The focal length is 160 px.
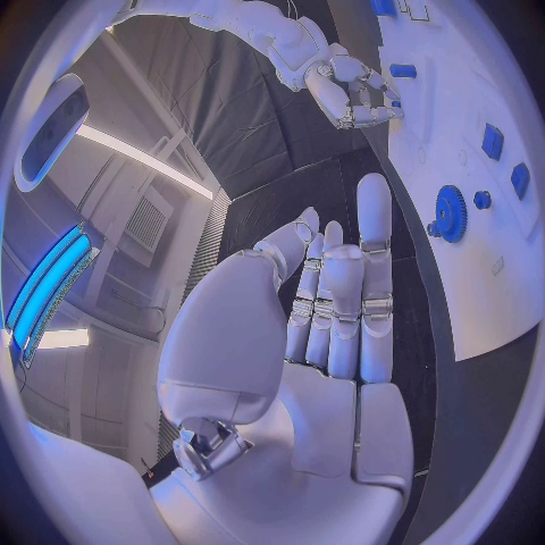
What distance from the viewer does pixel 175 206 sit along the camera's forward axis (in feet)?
5.857

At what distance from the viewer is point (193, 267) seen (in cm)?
154.2

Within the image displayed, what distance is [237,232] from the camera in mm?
1332

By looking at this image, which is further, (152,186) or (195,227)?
(195,227)

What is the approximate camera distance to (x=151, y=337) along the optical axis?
121.0cm

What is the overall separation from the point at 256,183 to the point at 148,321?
1.568 m

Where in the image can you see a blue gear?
(451,211)

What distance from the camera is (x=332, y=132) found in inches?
35.81

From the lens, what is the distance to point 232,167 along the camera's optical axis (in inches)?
48.92

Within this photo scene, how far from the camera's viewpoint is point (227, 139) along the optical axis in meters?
1.026

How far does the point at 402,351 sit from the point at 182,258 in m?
2.059

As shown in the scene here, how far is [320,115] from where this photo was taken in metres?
0.828

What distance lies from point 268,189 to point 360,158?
31.65 inches

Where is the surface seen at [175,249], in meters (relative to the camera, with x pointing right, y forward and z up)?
(-1.209, 1.638, 0.241)

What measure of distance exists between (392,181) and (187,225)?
212.6 centimetres

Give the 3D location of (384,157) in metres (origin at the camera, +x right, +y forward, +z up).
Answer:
(0.277, 0.291, 0.237)

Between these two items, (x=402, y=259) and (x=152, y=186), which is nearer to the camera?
(x=402, y=259)

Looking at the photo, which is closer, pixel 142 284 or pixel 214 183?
pixel 142 284
